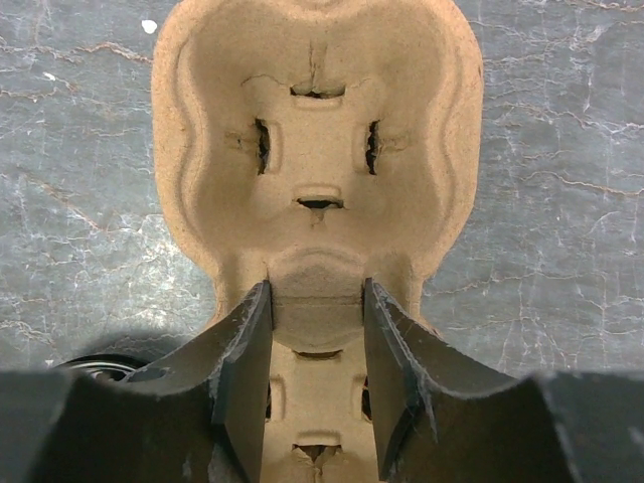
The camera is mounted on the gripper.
- I want the one farther from the camera, the grey table at pixel x=604, y=151 or the pulp cup carrier at pixel x=317, y=131.
- The grey table
- Out of the spot at x=53, y=319 and the spot at x=231, y=412, which is closer in?
- The spot at x=231, y=412
- How far from the camera would you say the spot at x=355, y=408 is? Use metres.
- 0.197 m
- Can you estimate how far the grey table at pixel x=604, y=151 is from the pulp cup carrier at pixel x=317, y=131? Use metres.
- 0.157 m
- What distance separates the spot at x=8, y=168 from the spot at x=53, y=319? Use metres.
- 0.080 m
- Compute the depth of the spot at x=8, y=168 in camera coordinates. Use metres.
- 0.218 m
- Estimate the distance from the camera to the spot at x=351, y=424. Use metres.
- 0.198 m
